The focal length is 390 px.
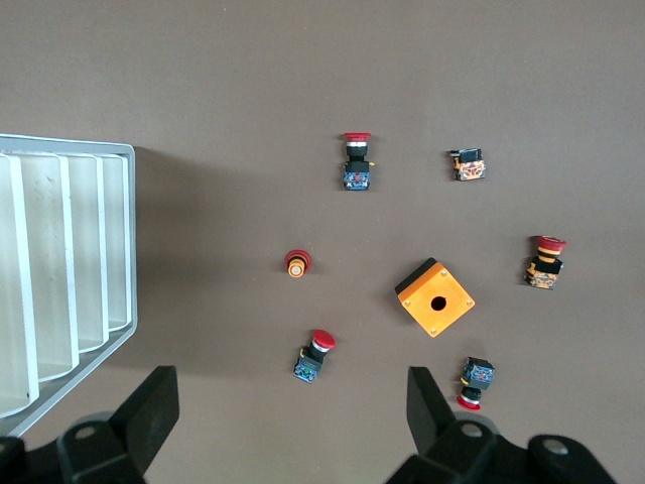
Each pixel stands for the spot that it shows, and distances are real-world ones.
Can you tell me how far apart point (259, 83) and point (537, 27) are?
0.385 m

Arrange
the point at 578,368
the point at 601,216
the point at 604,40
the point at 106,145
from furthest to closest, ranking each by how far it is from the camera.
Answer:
the point at 578,368 → the point at 601,216 → the point at 604,40 → the point at 106,145

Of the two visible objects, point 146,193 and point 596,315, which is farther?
point 596,315

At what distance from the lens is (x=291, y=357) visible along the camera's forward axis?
629mm

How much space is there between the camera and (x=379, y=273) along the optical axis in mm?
598

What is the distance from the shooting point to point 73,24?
20.50 inches

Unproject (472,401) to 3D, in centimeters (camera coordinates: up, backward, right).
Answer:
(-24.7, -61.7, 23.3)

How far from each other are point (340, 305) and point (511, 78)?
40.7 centimetres

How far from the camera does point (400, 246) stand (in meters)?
0.589

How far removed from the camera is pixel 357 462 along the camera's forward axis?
67.4 cm

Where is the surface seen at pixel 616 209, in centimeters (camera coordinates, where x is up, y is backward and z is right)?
(5.6, -57.8, 43.5)

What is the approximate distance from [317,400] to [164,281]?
0.313 metres

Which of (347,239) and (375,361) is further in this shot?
(375,361)

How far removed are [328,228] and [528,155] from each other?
0.309 meters

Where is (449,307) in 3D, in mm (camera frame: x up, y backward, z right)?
(-84, -543, 174)

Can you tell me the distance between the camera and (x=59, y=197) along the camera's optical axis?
1.371 ft

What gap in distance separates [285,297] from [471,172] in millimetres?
326

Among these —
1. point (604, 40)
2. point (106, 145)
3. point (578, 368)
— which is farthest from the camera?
point (578, 368)

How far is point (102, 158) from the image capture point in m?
0.490

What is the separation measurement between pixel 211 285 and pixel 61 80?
353mm

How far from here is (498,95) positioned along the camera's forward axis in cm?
54.2

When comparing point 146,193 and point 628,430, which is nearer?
point 146,193

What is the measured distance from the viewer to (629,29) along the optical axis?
526mm
